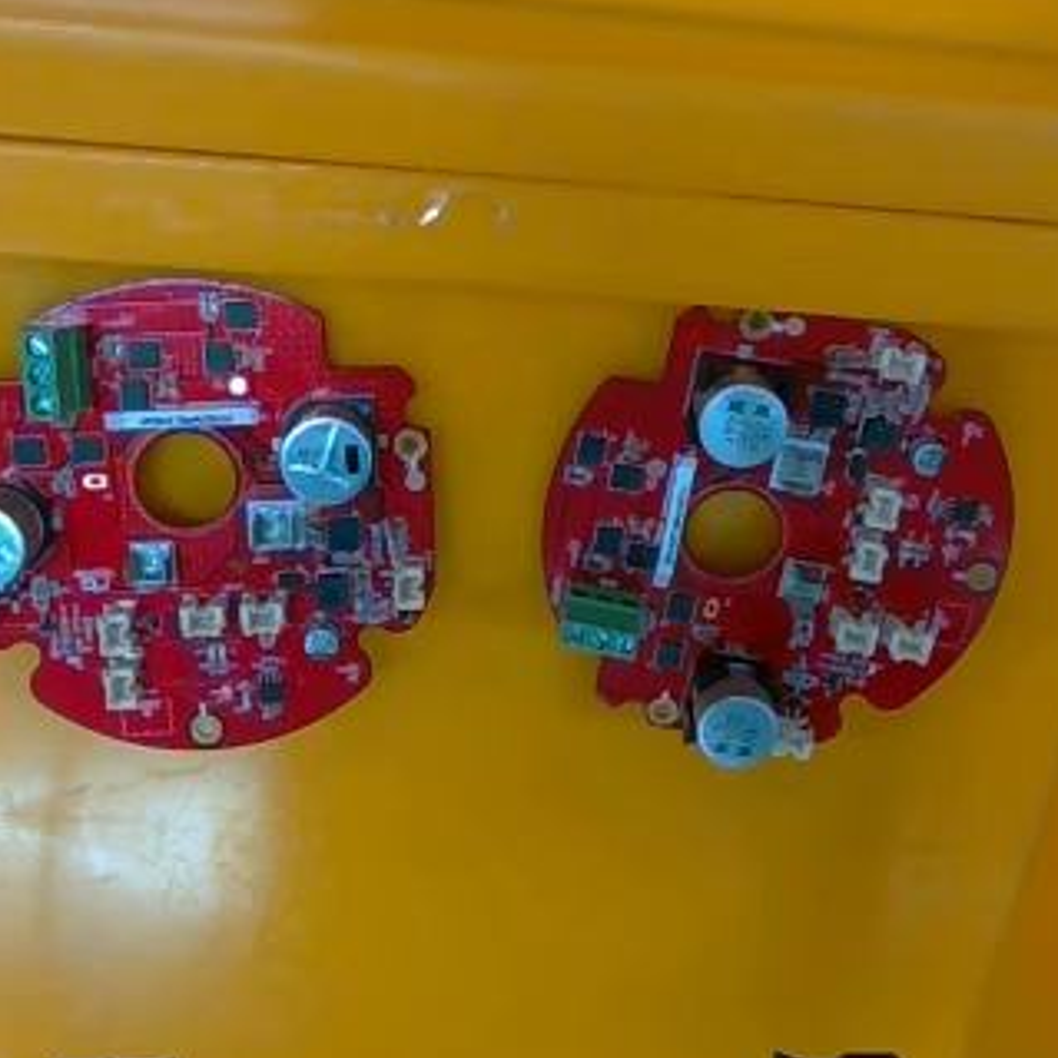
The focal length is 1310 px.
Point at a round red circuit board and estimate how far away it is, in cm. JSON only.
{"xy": [890, 535], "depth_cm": 25.2}
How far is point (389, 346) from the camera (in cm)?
24.5
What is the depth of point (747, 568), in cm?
26.3
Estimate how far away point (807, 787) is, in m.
0.291
